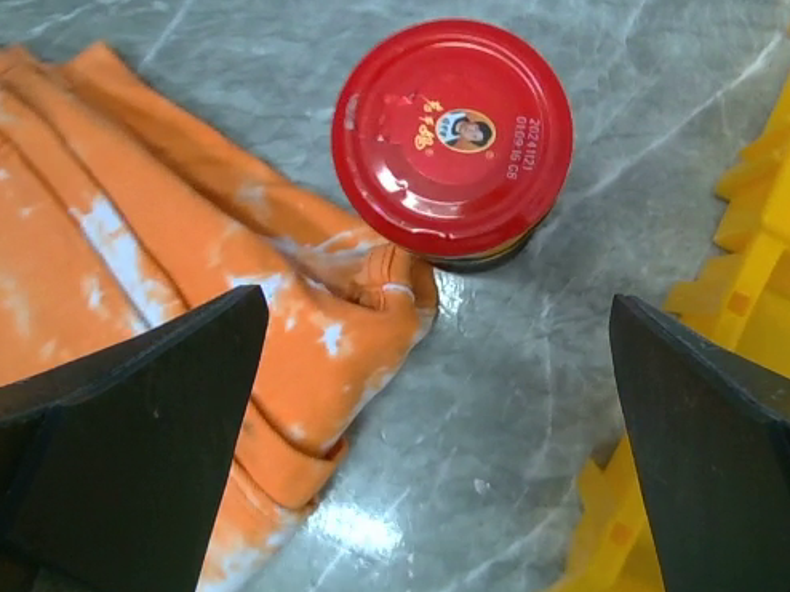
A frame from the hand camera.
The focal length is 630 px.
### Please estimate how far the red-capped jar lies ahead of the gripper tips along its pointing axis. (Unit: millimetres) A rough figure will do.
46 millimeters.

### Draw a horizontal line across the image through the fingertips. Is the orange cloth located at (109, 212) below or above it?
Above.

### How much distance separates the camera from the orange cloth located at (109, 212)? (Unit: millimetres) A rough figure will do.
264 millimeters.

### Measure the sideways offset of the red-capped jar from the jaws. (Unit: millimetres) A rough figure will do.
Right: 3 millimeters.

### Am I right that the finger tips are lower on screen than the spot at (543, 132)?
Yes.

